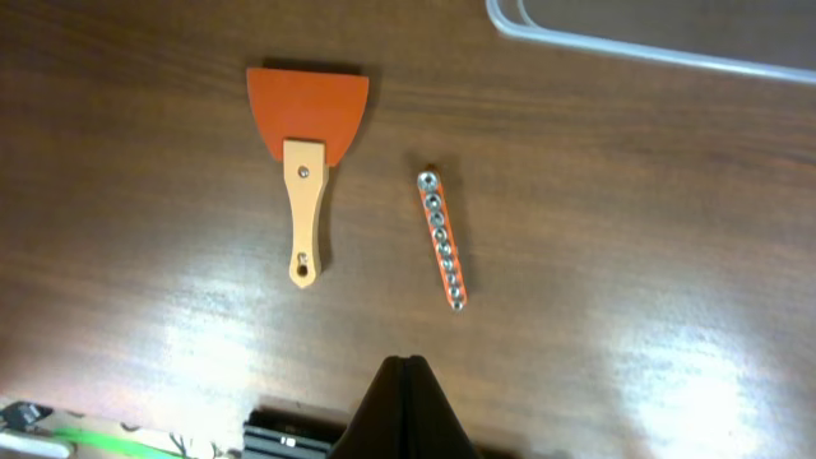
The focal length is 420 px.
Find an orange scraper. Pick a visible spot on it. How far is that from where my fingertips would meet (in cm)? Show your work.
Where the fingertips would meet: pixel (405, 377), depth ≈ 9.5 cm
Orange scraper: pixel (307, 103), depth ≈ 32.4 cm
Forward = object depth − fingertip depth = 32.4 − 9.5 = 22.9 cm
Right of the fingertips ≈ -7.9 cm
Down from the fingertips ≈ -13.3 cm
Total distance = √(forward² + right² + down²) = √(22.9² + (-7.9)² + (-13.3)²) = 27.6 cm
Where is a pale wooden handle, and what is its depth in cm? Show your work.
Pixel: (304, 153)
Edges: (304, 142), (312, 283)
Size in pixels = √((312 − 304)² + (283 − 142)²) = 141 px
Actual size ≈ 12.2 cm
Depth = focal length × actual size ÷ size in pixels = 420 × 12.2 ÷ 141 = 36.3 cm
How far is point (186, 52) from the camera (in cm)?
34.1
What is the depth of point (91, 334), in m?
0.45
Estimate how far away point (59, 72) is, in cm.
36.3
